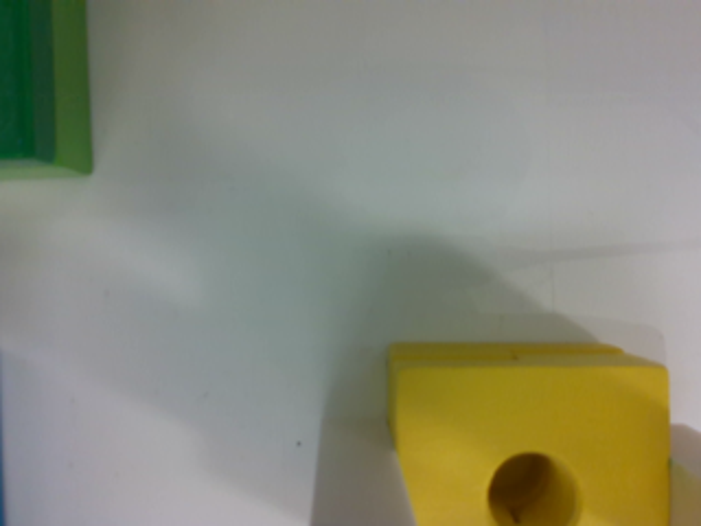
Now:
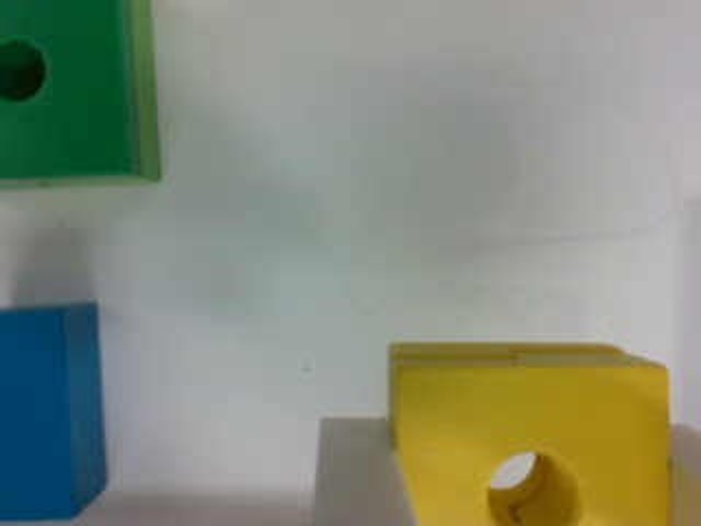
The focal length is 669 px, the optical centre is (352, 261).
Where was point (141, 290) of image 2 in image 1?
[61, 326]
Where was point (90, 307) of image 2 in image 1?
out of view
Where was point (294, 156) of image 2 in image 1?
[279, 144]
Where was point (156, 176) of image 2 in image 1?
[85, 168]
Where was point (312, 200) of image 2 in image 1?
[302, 204]
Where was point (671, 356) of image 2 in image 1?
out of view
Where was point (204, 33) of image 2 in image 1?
out of view
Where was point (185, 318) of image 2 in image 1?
[122, 366]
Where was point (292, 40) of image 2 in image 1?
out of view
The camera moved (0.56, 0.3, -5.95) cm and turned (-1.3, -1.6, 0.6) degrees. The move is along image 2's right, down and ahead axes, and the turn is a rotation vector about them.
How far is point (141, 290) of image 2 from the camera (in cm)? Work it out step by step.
In image 1: (61, 326)
Lens distortion: small
Without the rotation = (61, 326) rotated by (1.3, 1.6, -0.6) degrees = (84, 313)
Disparity in x = 84 - 141 = -57 px
Pixels from centre = 84 - 352 = -268 px
Depth = (focal length * move right - pixels from centre * move ahead) / disparity = (669 * 0.56 - (-268) * (-5.95)) / (-57) = (374.64 - 1594.6) / (-57) = -1219.96 / (-57) = 21.4 cm
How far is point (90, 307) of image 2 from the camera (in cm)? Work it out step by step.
In image 1: out of view, so can't triangulate
Depth ≈ 21.5 cm
